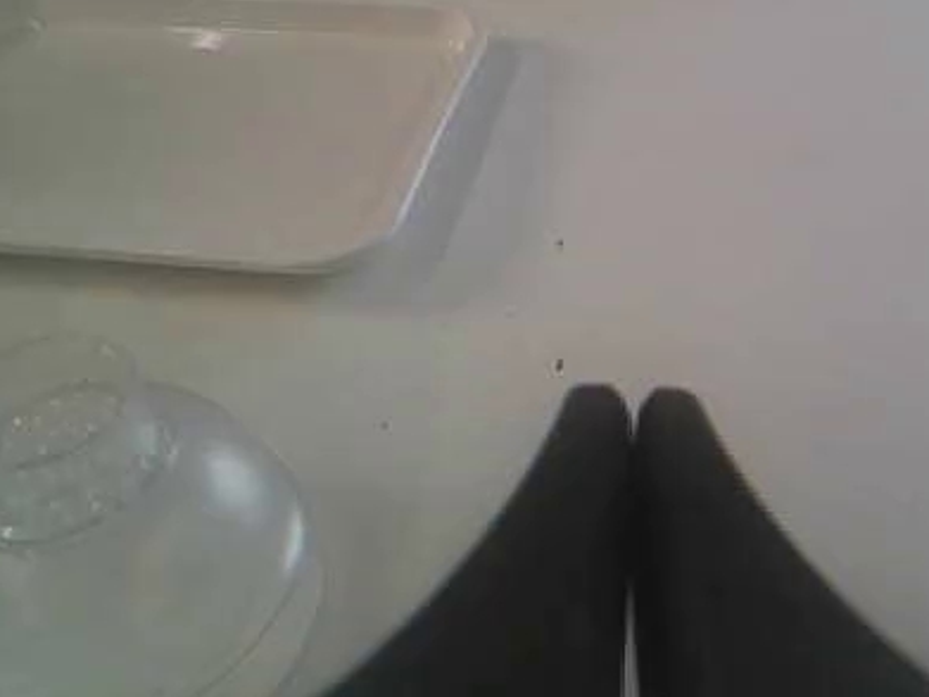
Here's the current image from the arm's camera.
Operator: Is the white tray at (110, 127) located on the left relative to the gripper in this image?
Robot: yes
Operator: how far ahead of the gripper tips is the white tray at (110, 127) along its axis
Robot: 337 mm
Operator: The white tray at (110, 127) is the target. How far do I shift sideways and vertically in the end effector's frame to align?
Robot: left: 193 mm and down: 61 mm
